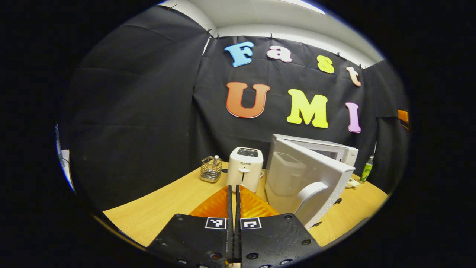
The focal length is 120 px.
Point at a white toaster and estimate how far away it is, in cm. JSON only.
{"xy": [245, 163], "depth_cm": 37.7}
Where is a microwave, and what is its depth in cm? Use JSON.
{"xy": [318, 145], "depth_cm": 37.9}
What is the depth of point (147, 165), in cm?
56.9
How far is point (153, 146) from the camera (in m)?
0.60
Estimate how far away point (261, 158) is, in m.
0.41
